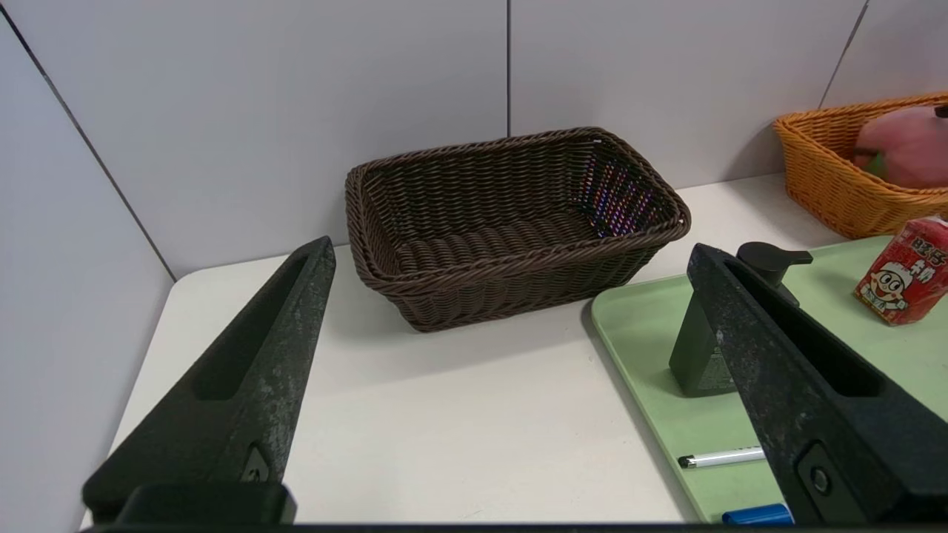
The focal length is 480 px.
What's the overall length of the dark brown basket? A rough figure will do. Approximately 29 centimetres.
